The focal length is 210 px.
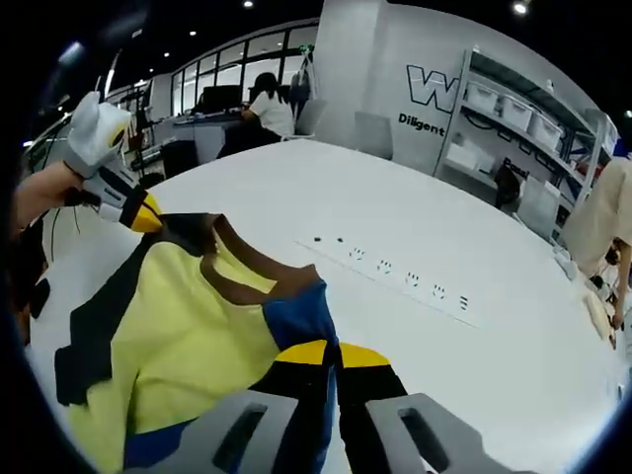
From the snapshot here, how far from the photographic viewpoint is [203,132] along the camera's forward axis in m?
1.583

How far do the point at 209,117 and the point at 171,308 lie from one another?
103.38 inches

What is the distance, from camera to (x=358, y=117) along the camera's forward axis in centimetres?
144.0

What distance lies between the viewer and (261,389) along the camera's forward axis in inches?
2.37

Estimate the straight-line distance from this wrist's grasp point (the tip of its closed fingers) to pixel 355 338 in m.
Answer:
0.071

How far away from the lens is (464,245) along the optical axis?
0.347m

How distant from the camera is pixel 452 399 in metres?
0.136

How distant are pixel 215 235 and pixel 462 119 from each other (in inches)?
95.94

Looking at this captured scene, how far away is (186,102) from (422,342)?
6275 mm

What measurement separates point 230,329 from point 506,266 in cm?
48.6

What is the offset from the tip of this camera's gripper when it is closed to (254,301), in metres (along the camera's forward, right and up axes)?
(0.032, -0.072, 0.011)

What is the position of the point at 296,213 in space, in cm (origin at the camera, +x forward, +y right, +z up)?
(34.7, -5.3, 5.7)

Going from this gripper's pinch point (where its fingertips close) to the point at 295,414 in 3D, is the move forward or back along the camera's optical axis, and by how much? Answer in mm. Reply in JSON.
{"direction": "back", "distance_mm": 78}

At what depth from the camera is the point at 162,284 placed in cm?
16.4

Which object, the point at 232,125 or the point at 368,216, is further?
the point at 232,125

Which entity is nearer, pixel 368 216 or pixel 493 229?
pixel 368 216

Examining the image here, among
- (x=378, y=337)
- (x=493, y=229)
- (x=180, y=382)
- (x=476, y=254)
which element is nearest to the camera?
(x=180, y=382)

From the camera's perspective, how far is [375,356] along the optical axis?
89mm

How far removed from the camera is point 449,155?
4.546ft

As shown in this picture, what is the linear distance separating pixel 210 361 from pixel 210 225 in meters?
0.138

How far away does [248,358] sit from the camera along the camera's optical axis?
14.3 cm

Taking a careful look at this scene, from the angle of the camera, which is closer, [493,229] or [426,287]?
[426,287]

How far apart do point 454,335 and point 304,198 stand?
13.26 inches

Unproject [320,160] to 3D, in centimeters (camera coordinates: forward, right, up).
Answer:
(60.4, -2.4, 26.9)

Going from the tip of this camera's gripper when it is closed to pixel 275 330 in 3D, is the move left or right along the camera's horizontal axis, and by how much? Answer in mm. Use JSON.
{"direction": "left", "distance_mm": 47}

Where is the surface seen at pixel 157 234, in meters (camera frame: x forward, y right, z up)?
(0.188, -0.205, 0.016)

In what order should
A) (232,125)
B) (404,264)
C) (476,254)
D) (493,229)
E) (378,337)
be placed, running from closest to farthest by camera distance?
1. (378,337)
2. (404,264)
3. (476,254)
4. (493,229)
5. (232,125)
